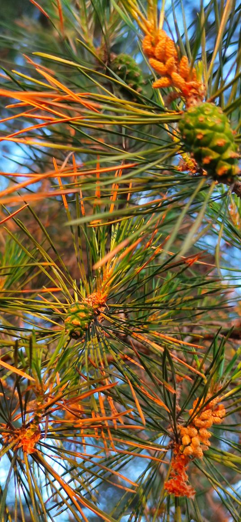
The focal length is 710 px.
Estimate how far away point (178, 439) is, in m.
0.381
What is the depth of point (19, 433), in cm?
36.2
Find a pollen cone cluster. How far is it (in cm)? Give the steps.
Location: (192, 444)
Endpoints: (170, 494), (210, 394)
Apparent size = √((210 - 170)² + (494 - 394)²) = 108 px
Actual size ≈ 5.6 cm
Distance from the camera = focal length · actual size / apparent size = 710 · 5.6 / 108 = 36.8 cm
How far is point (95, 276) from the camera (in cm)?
40.9
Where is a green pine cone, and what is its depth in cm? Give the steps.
Location: (210, 141)
Endpoints: (193, 106), (230, 180)
Apparent size = √((230 - 193)² + (180 - 106)²) = 83 px
Actual size ≈ 3.6 cm
Distance from the camera = focal length · actual size / apparent size = 710 · 3.6 / 83 = 30.8 cm
